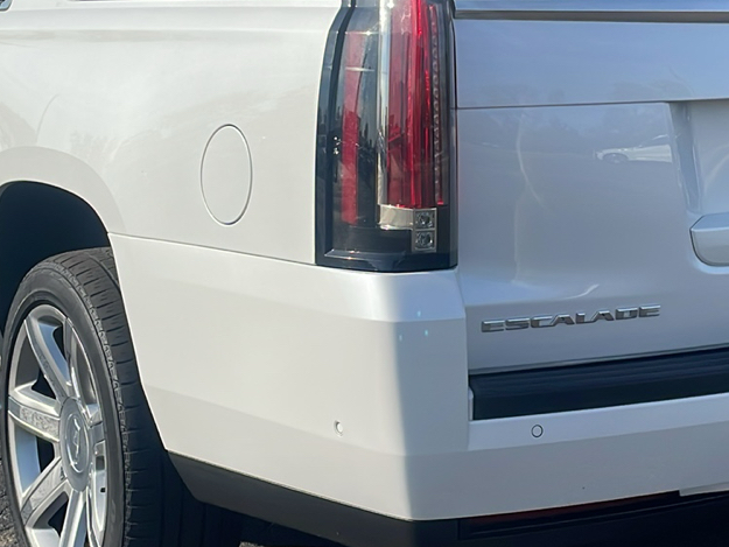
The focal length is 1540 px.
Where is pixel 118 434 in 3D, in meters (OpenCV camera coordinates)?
(-0.51, 0.34, 3.27)

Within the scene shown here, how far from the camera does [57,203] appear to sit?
151 inches

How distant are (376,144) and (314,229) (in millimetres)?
195

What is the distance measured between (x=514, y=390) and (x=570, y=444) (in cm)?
14

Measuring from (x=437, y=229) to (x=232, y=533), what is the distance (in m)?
1.07

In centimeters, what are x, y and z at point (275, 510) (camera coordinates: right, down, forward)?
(-17, 45, 300)

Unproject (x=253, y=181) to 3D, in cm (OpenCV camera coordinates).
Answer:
(-21, -17, 288)

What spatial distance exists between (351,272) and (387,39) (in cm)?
42

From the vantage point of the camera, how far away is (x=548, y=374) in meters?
2.78

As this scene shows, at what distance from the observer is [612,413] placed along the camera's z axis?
2758 mm

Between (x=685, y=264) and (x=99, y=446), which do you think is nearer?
(x=685, y=264)

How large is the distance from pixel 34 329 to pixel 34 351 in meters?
0.06

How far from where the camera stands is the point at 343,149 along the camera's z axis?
2.72 metres

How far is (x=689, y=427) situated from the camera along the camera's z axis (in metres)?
2.80

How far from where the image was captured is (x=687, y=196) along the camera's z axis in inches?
114

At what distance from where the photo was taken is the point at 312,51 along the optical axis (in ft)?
9.19

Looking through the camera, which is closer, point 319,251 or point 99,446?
point 319,251

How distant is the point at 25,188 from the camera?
150 inches

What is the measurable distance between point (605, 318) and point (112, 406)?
1087 millimetres

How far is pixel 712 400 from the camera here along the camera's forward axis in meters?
2.82
